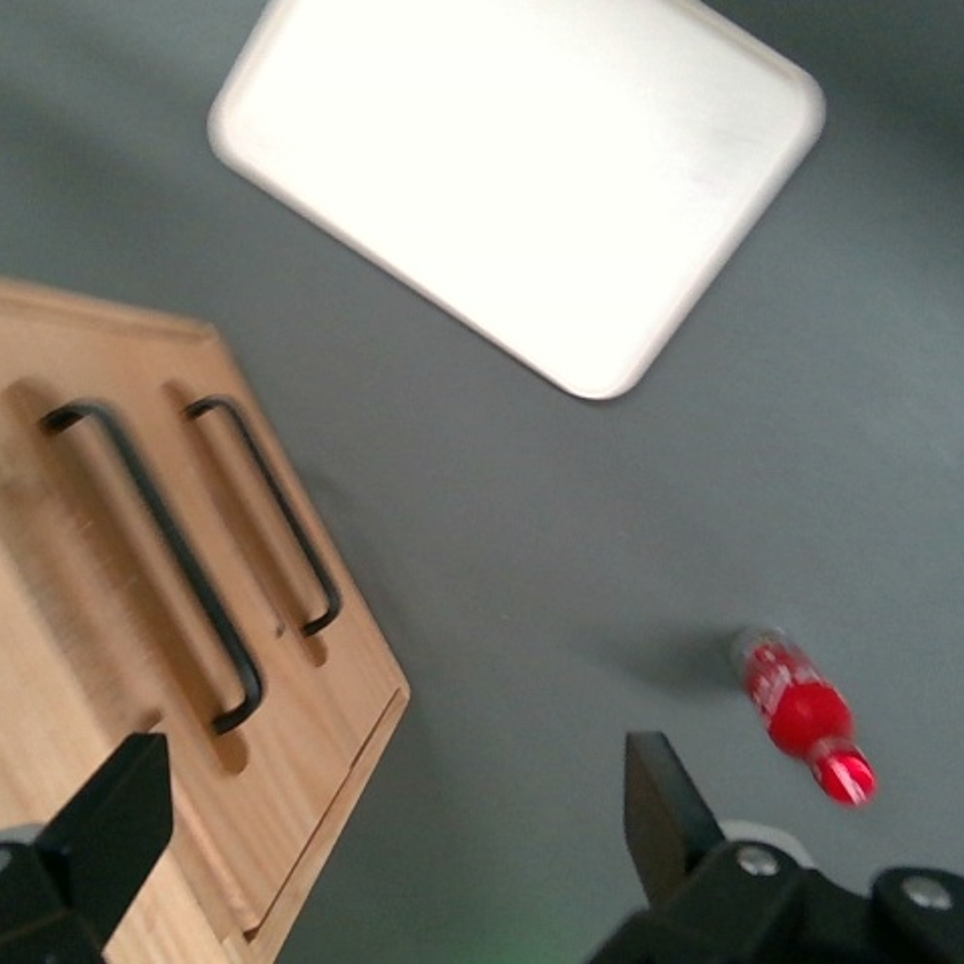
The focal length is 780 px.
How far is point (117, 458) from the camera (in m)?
0.388
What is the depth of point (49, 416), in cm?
35.4
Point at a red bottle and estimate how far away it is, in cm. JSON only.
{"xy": [804, 713], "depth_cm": 47.4}
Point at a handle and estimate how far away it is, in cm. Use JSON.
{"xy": [59, 420], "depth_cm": 35.9}
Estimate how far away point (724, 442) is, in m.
0.573
